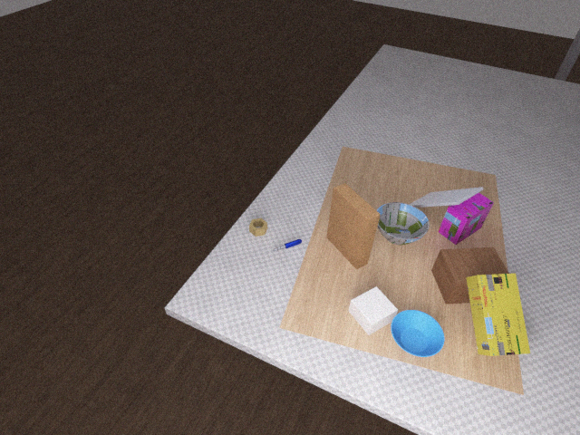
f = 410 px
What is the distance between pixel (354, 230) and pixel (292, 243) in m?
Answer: Around 0.160 metres.
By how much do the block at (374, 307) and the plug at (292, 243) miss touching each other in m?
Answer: Around 0.201 metres.
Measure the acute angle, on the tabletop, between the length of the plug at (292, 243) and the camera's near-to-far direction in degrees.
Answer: Around 62°.
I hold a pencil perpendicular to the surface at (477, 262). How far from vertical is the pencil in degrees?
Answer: Around 0°.
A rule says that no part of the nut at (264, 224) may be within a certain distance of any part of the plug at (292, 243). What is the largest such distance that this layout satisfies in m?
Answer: Around 0.054 metres.
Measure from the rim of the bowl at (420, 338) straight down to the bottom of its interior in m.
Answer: Around 0.027 metres.
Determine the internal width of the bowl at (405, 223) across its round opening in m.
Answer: Around 0.119 metres.
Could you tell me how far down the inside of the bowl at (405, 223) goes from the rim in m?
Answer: Around 0.046 metres.
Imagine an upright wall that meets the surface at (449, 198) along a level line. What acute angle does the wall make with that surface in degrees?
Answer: Around 50°.
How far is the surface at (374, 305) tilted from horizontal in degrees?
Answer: Around 0°.
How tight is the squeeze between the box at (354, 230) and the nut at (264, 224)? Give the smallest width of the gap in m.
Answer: Around 0.143 metres.
